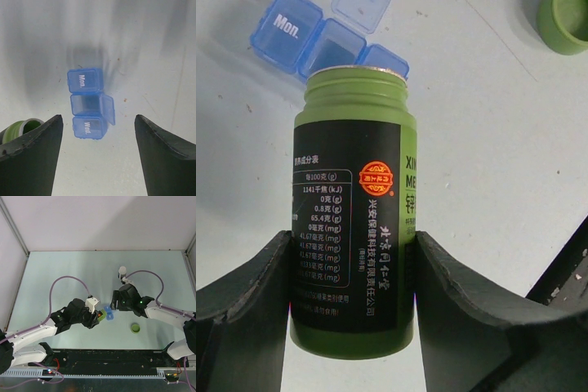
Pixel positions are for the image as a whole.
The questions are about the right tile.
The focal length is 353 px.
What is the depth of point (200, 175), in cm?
20.4
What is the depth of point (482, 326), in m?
0.069
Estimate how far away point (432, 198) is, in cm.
23.1
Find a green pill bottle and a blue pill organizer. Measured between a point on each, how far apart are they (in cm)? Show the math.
Green pill bottle: at (354, 203), depth ≈ 11.9 cm
Blue pill organizer: at (296, 36), depth ≈ 19.3 cm
Difference in the image plane ≈ 9.7 cm
Depth difference = 19.3 - 11.9 = 7.4 cm
Total distance = sqrt(difference in the image plane^2 + depth difference^2) = sqrt(9.7^2 + 7.4^2) = 12.2 cm
